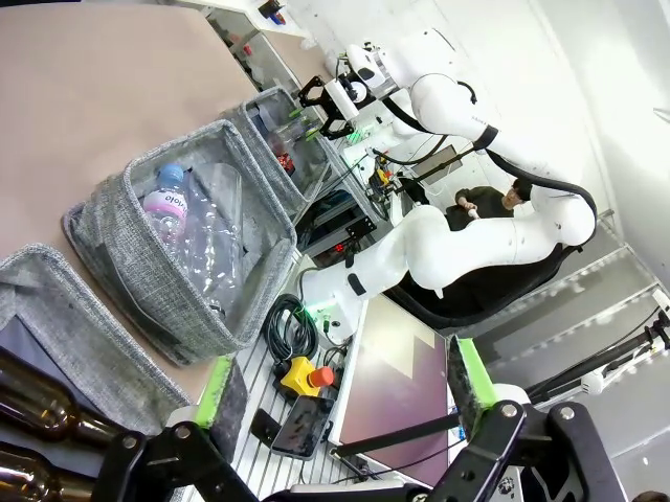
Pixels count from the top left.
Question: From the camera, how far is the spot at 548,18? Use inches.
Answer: 101.2

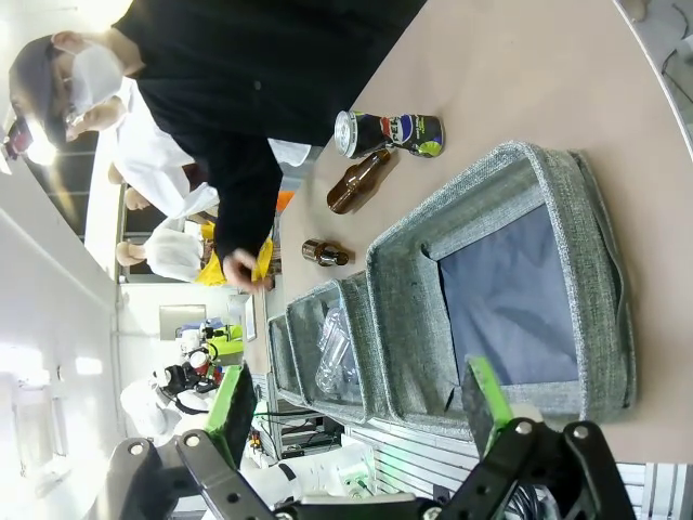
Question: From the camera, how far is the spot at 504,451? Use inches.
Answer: 3.4

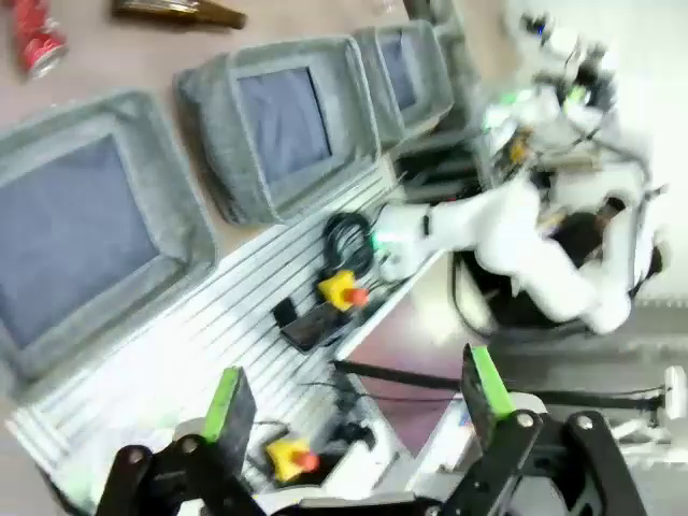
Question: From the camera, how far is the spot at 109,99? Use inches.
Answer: 12.2

